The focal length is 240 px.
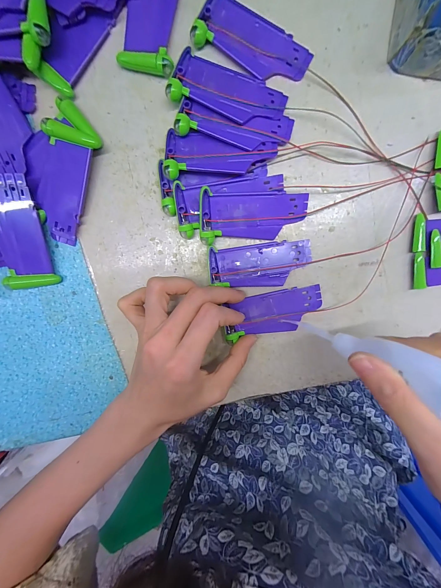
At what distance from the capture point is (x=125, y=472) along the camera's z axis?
42.5 centimetres

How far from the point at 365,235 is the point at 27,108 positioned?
0.993 ft

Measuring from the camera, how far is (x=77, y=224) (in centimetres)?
20.7

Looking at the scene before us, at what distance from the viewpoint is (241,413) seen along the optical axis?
1.107 ft

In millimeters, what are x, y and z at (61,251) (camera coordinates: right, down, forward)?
(-143, -38, 214)

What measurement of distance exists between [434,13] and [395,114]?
0.178 feet

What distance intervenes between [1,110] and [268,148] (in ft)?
0.699

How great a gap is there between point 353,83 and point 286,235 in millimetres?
129

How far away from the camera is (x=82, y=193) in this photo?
20.0 cm

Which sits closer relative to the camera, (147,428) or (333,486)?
(147,428)

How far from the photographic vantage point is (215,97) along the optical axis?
0.191 metres

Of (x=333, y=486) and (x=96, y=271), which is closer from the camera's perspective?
(x=96, y=271)

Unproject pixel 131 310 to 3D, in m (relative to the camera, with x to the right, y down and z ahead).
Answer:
(-0.071, 0.013, 0.190)

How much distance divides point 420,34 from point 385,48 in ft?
0.102

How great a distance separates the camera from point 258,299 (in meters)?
0.214

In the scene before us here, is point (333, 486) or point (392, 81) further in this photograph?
point (333, 486)

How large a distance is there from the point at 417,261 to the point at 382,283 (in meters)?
0.032

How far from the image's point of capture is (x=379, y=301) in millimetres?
217

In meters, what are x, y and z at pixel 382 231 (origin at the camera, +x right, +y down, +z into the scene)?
(0.142, -0.054, 0.209)

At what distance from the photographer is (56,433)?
9.41 inches

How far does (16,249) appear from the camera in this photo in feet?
0.664
